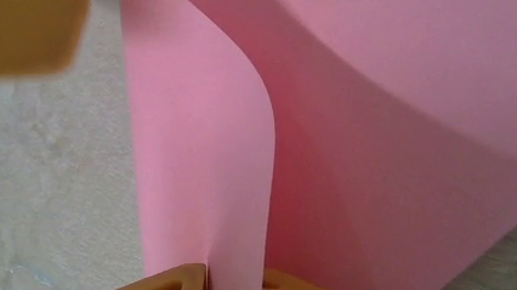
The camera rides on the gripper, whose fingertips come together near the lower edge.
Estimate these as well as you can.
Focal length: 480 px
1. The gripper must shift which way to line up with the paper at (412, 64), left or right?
Right, no doubt.
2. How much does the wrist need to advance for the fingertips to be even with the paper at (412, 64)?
Around 0.006 meters to go.
